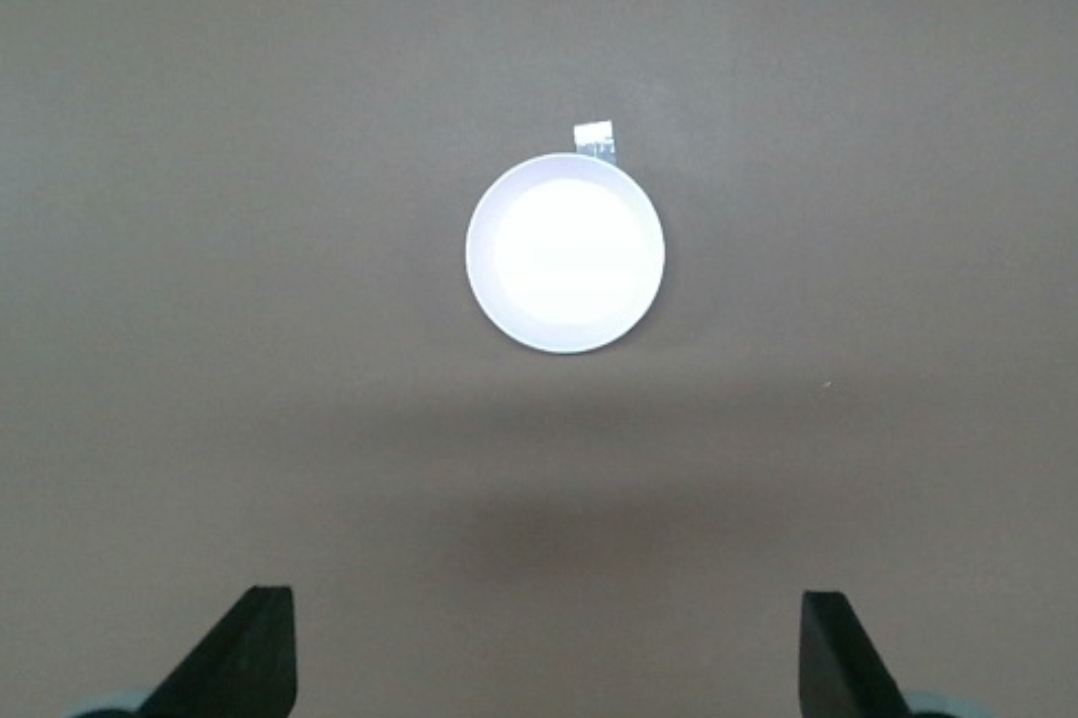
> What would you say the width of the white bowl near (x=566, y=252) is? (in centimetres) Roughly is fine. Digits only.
13
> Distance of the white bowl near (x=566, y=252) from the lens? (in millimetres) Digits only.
554
